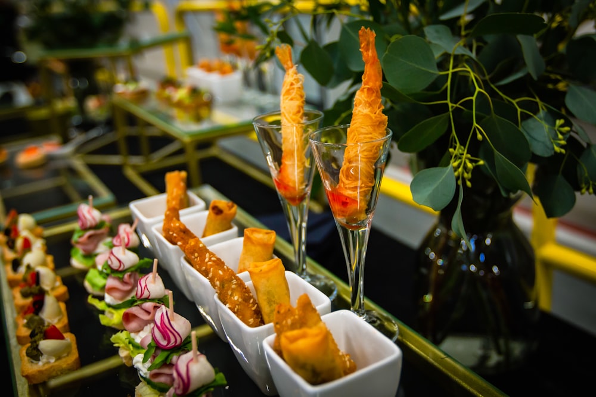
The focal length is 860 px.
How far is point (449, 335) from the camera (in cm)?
70.1
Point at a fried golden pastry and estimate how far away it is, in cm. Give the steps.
Pixel: (364, 132)
Opposite edges: (353, 221), (373, 32)
Apparent span = sqrt((373 - 353)**2 + (221 - 32)**2) = 190 px
Actual span ~ 11.4 cm
Distance from the camera = focal length * actual span / apparent span = 860 * 11.4 / 190 = 51.6 cm
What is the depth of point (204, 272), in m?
0.561
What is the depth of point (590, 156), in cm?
57.3
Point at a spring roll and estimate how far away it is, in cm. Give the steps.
Pixel: (269, 286)
Opposite edges: (267, 260), (272, 321)
Apparent span = sqrt((272 - 267)**2 + (321 - 260)**2) = 61 px
Actual span ~ 3.7 cm
Distance from the camera = focal length * actual span / apparent span = 860 * 3.7 / 61 = 52.2 cm
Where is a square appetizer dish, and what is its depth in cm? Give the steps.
Pixel: (232, 261)
Opposite edges: (197, 308), (263, 229)
Apparent span = sqrt((263 - 197)**2 + (308 - 229)**2) = 103 px
Actual span ~ 6.9 cm
Distance from the camera = focal length * actual span / apparent span = 860 * 6.9 / 103 = 57.6 cm
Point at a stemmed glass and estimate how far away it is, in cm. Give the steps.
Pixel: (354, 205)
Opposite edges: (341, 126), (388, 337)
Apparent span = sqrt((388 - 341)**2 + (337 - 126)**2) = 216 px
Actual span ~ 13.3 cm
Distance from the camera = focal length * actual span / apparent span = 860 * 13.3 / 216 = 53.0 cm
